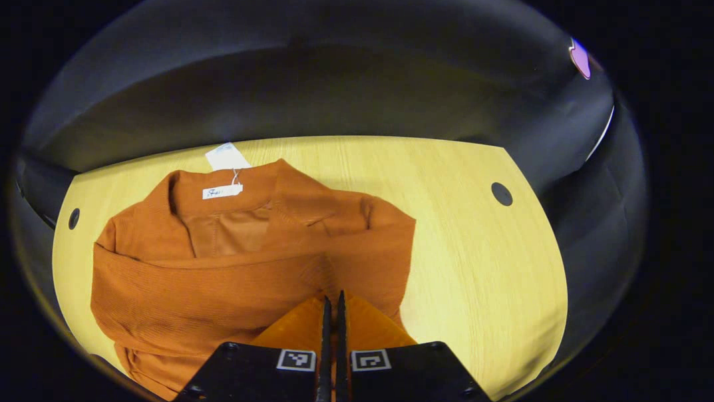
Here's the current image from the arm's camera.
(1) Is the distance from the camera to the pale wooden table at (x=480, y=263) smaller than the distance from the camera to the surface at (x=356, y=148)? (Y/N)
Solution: Y.
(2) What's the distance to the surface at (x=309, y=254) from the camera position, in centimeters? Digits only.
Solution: 19.7
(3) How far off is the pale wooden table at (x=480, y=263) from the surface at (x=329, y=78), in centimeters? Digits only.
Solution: 31.2
